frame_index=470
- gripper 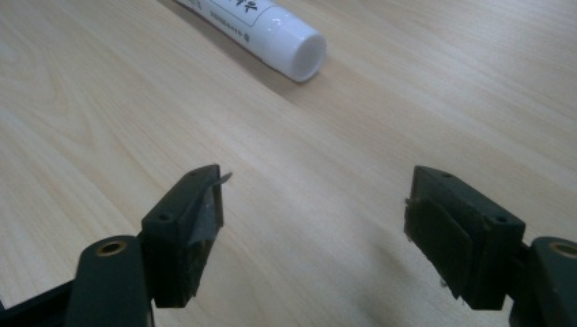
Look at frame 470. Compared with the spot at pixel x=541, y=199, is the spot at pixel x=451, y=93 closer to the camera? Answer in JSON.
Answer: {"answer": false}
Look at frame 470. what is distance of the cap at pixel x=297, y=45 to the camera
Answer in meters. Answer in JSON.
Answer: {"answer_m": 0.148}
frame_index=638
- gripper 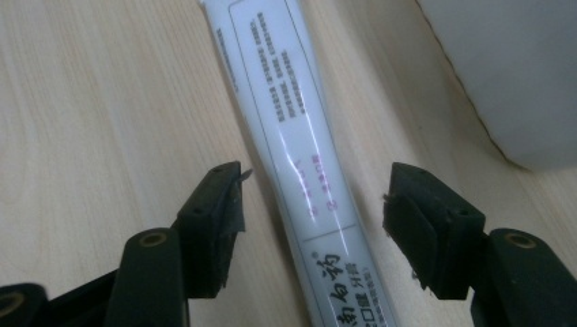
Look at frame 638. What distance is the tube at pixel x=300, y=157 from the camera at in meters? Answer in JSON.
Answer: {"answer_m": 0.104}
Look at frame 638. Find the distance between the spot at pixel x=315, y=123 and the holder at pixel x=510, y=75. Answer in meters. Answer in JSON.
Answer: {"answer_m": 0.075}
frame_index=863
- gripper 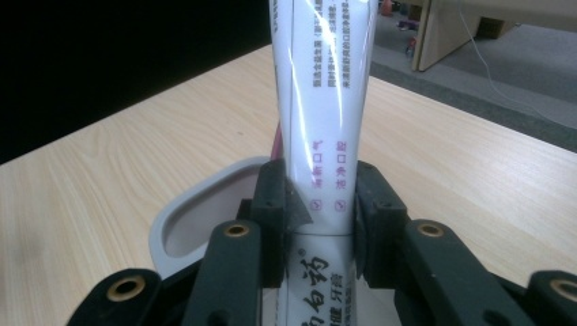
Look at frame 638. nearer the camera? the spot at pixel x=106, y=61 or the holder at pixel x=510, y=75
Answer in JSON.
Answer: {"answer": "holder at pixel x=510, y=75"}
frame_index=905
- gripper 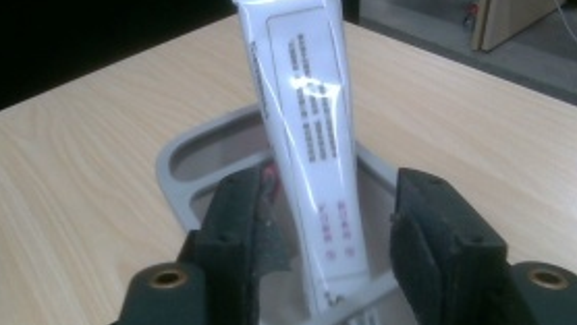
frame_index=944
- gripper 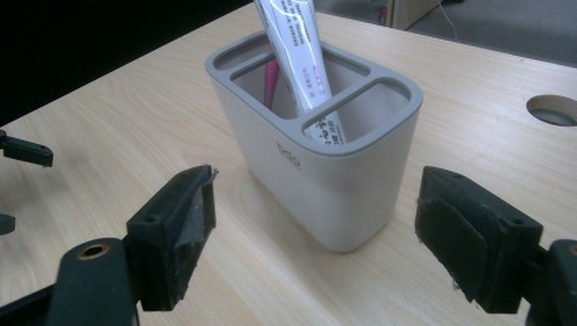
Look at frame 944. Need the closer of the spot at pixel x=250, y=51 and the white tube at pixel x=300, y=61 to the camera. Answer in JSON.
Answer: {"answer": "white tube at pixel x=300, y=61"}
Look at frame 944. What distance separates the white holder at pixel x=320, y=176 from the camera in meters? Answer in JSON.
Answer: {"answer_m": 0.157}
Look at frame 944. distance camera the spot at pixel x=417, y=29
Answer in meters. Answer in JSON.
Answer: {"answer_m": 1.697}
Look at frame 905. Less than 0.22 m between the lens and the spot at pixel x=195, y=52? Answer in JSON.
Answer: {"answer": false}
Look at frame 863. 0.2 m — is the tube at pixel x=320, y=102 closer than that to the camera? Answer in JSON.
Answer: {"answer": true}
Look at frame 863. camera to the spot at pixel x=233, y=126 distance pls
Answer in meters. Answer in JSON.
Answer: {"answer_m": 0.375}
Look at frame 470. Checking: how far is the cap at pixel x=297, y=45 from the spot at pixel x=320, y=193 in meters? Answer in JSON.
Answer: {"answer_m": 0.075}
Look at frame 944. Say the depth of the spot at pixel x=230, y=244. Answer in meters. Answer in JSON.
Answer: {"answer_m": 0.243}
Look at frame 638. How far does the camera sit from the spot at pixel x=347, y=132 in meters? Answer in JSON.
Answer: {"answer_m": 0.135}
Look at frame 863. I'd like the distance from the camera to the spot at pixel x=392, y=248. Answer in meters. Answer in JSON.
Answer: {"answer_m": 0.073}
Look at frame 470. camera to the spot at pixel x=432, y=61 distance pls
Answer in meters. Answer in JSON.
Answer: {"answer_m": 0.176}
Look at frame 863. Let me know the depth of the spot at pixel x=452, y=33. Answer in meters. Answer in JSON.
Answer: {"answer_m": 1.566}
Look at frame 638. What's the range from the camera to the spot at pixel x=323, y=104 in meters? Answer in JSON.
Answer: {"answer_m": 0.112}
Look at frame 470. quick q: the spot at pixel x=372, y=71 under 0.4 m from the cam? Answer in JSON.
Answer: {"answer": true}
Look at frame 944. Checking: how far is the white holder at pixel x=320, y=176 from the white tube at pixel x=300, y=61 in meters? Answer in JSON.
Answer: {"answer_m": 0.081}
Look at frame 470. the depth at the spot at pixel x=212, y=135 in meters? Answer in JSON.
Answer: {"answer_m": 0.157}
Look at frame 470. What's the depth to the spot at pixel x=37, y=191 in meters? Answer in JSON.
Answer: {"answer_m": 0.145}
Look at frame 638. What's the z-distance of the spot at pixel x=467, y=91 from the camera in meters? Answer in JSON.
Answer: {"answer_m": 0.134}
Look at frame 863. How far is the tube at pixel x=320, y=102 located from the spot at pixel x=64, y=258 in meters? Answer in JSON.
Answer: {"answer_m": 0.301}
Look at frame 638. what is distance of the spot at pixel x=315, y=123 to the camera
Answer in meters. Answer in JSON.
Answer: {"answer_m": 0.107}
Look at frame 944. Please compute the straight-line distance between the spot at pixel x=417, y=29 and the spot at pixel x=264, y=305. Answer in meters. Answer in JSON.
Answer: {"answer_m": 1.887}
